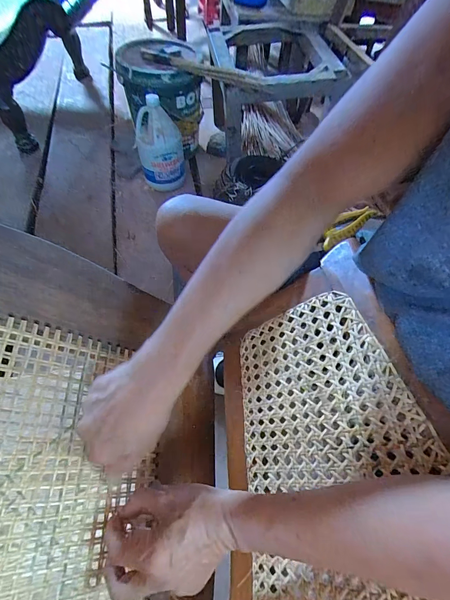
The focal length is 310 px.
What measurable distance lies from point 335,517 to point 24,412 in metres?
0.298

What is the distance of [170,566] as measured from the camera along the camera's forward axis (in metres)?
0.271

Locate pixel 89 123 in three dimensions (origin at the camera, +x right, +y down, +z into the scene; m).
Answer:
(-0.639, -0.832, 1.467)

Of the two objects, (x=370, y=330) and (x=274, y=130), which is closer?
(x=370, y=330)

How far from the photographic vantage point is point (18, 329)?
32.7 centimetres

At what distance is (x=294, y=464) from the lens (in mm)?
356

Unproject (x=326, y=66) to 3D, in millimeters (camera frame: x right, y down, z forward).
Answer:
(315, -726, 967)

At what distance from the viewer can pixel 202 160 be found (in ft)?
4.032

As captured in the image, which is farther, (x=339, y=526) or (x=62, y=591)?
(x=62, y=591)

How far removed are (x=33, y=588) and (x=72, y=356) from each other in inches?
8.03

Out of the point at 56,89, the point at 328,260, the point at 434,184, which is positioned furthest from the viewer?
the point at 56,89

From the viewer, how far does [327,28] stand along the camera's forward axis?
44.29 inches

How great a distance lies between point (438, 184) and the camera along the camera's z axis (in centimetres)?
22.0

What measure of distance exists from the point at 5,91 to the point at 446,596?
1.571m

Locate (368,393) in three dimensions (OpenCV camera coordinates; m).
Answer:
(0.151, 0.098, 0.327)

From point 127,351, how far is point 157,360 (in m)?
0.156

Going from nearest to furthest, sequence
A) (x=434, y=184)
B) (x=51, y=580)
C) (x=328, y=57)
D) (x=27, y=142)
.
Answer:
(x=434, y=184) < (x=51, y=580) < (x=328, y=57) < (x=27, y=142)

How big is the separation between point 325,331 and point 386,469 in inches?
6.07

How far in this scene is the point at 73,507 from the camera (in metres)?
0.309

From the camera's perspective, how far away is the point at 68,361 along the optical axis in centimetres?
35.4

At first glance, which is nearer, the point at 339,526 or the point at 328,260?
the point at 339,526

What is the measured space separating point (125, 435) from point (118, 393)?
0.127ft

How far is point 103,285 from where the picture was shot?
0.425m
